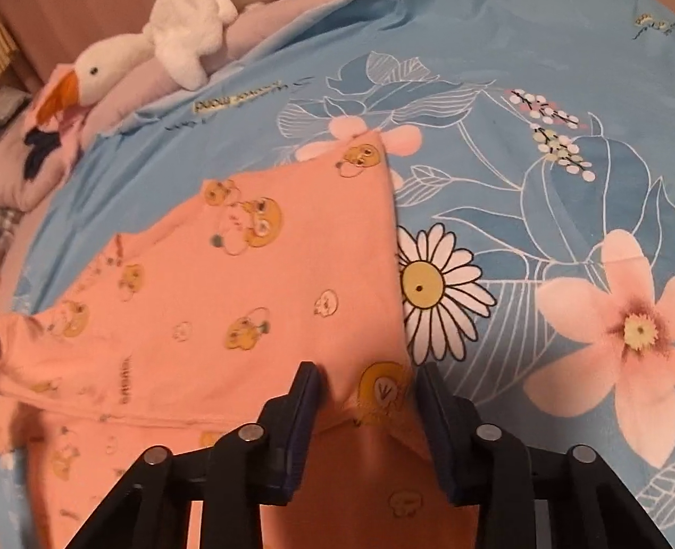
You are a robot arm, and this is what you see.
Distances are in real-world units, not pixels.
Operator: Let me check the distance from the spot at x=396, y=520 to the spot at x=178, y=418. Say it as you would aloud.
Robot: One hundred fifteen millimetres.
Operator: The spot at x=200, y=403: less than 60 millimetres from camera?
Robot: No.
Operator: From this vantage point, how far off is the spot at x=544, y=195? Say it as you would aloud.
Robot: One hundred forty-five millimetres.
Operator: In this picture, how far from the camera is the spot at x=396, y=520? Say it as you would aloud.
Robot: Ninety-three millimetres.
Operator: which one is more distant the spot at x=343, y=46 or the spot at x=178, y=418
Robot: The spot at x=343, y=46.
